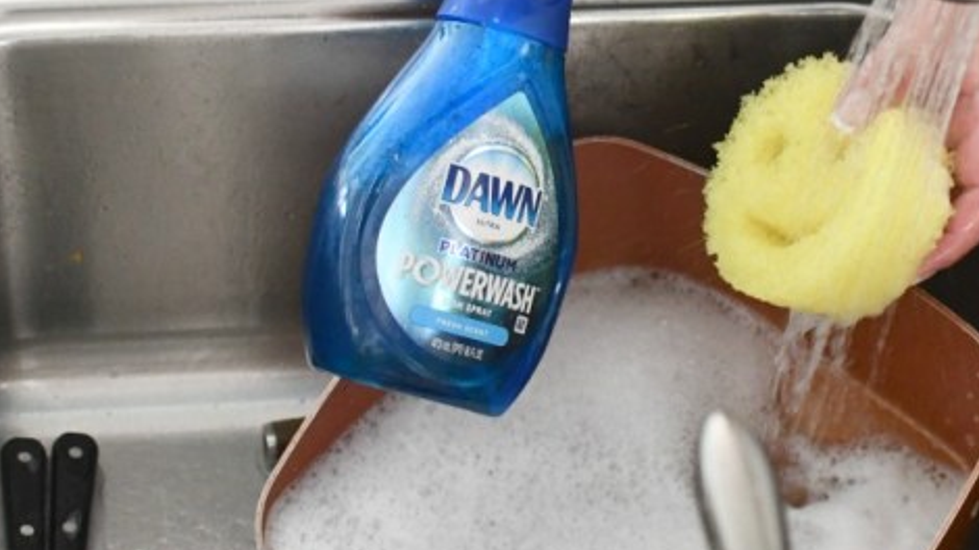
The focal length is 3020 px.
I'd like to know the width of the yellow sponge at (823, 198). 9.5 centimeters.
